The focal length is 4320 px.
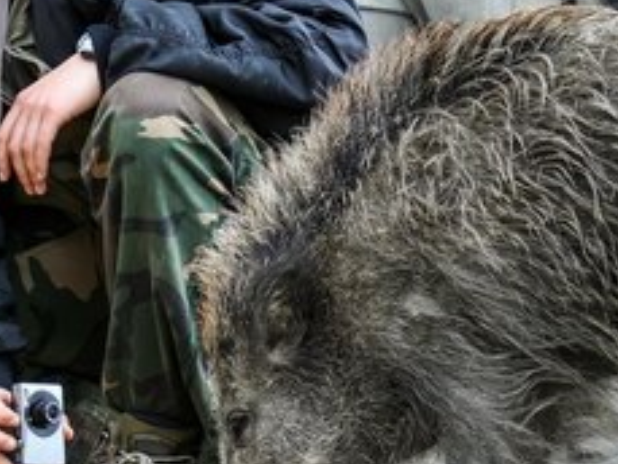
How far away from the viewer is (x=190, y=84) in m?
6.82

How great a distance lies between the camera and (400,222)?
6498 millimetres

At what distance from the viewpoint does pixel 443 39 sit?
6.80m

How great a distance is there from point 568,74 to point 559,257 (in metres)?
0.32

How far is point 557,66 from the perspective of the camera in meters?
6.69

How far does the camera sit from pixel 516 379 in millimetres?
6524

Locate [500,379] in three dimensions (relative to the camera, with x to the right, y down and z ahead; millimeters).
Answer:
(288, 221, 6489)

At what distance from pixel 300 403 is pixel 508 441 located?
0.34 m

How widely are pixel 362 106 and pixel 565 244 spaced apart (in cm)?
41

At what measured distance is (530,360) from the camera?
6541mm

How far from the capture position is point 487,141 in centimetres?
659

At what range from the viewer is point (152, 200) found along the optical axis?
674cm

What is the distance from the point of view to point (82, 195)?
7122 millimetres

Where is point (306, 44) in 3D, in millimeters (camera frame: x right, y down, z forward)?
(-4, -302, 6961)

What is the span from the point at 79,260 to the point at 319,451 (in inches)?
31.3

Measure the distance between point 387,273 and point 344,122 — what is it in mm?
318

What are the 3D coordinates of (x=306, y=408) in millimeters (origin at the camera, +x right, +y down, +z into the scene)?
(-4, 271, 6636)

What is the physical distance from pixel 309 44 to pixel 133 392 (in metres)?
0.63
